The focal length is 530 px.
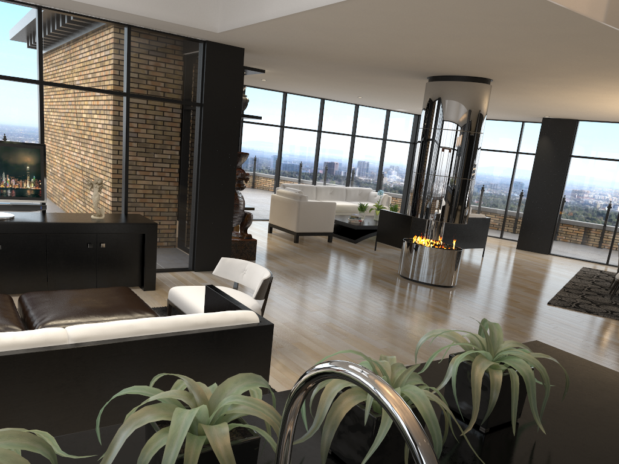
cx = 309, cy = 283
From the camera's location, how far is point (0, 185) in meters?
5.01

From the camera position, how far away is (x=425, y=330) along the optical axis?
5433mm

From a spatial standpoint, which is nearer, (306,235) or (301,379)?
(301,379)

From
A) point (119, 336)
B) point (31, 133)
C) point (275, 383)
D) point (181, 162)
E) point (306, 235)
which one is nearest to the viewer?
point (119, 336)

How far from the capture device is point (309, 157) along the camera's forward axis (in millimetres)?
12083

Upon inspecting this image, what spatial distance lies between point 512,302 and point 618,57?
3.15 meters

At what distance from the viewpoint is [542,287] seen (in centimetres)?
803

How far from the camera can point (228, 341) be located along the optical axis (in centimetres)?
275

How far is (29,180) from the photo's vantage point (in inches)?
202

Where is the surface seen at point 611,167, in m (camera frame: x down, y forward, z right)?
(-2.25, 10.40, 5.89)

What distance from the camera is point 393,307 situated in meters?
6.15

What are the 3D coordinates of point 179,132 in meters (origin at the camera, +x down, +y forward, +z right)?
(-1.78, 6.31, -1.53)

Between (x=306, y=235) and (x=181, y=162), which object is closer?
(x=181, y=162)

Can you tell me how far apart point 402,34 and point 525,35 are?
3.37 feet

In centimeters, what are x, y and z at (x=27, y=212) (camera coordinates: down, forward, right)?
(-73, 547, -289)

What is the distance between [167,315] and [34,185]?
1994mm

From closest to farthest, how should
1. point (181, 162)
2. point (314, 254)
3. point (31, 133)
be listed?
1. point (31, 133)
2. point (181, 162)
3. point (314, 254)

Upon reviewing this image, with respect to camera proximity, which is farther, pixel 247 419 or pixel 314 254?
pixel 314 254

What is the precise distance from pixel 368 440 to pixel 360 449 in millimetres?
38

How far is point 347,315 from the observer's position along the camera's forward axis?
5.66 metres

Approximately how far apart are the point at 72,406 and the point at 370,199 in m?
11.0

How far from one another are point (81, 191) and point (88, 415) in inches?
161

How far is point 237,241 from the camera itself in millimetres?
7535
